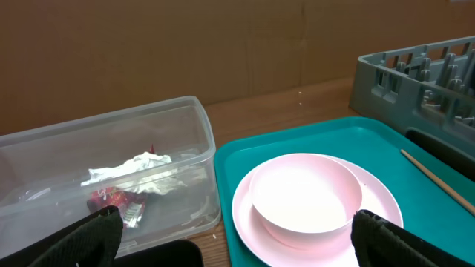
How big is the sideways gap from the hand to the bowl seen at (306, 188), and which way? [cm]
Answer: Right: 8.9 cm.
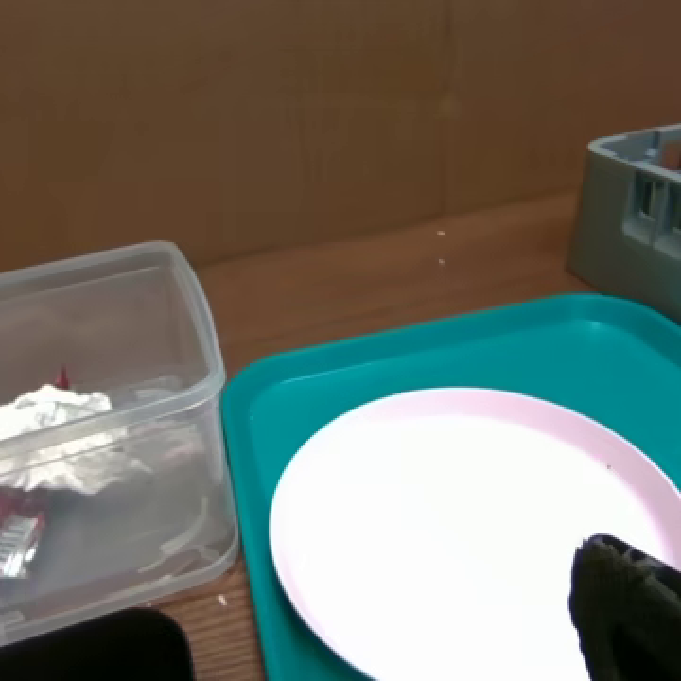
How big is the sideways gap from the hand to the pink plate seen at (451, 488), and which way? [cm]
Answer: Right: 8.6 cm.
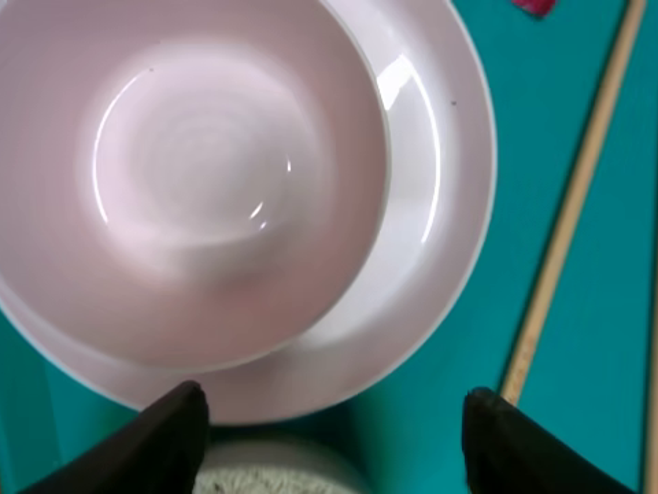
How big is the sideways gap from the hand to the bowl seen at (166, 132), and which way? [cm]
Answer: Left: 6.2 cm.
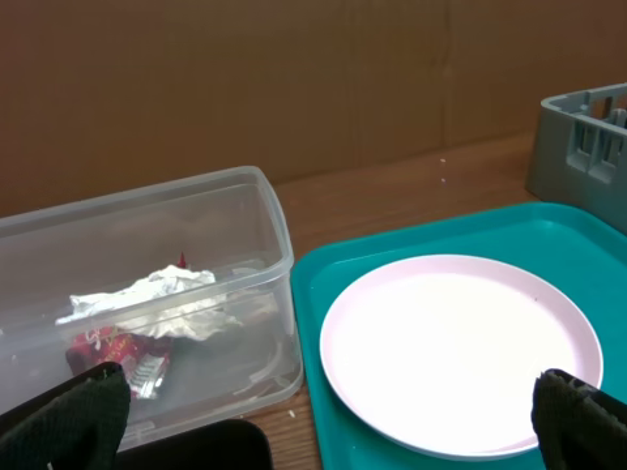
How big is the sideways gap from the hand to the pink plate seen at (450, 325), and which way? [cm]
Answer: Right: 8.8 cm.
